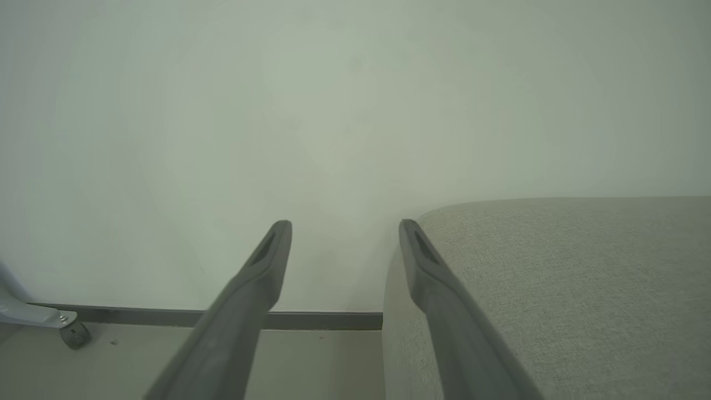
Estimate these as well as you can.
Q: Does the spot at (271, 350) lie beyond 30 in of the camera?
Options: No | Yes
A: No
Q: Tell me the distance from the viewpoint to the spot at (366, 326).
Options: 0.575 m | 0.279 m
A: 0.575 m
